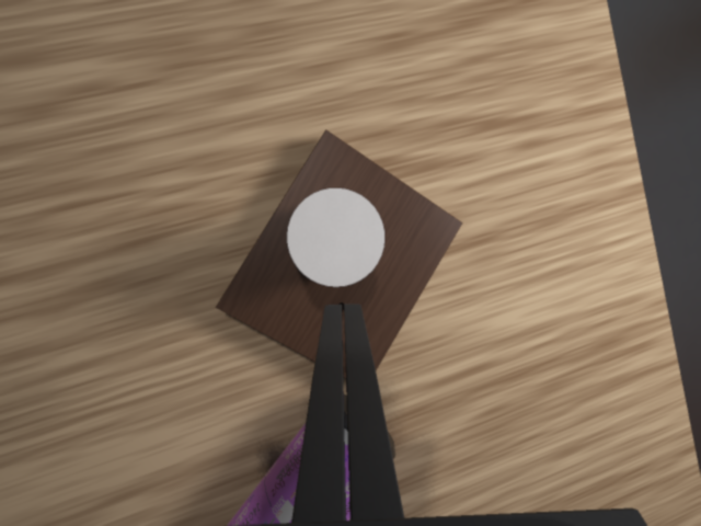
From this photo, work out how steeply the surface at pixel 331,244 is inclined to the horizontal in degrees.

0

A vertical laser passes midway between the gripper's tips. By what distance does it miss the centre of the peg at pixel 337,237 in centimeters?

3

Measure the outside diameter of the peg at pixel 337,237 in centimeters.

4

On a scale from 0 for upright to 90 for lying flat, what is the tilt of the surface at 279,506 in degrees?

47

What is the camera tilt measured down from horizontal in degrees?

80

